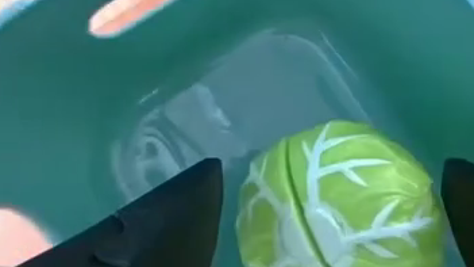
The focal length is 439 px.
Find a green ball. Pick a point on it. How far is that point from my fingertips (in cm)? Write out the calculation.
Where the fingertips would meet: pixel (337, 182), depth ≈ 11.0 cm
Green ball: pixel (343, 224), depth ≈ 9.8 cm
Forward = object depth - fingertip depth = 9.8 - 11.0 = -1.2 cm
Right of the fingertips ≈ 0.0 cm
Down from the fingertips ≈ 0.7 cm
Distance = sqrt(forward^2 + right^2 + down^2) = sqrt((-1.2)^2 + 0.0^2 + 0.7^2) = 1.4 cm
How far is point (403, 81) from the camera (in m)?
0.130
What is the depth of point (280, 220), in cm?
10.2
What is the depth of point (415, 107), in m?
0.132
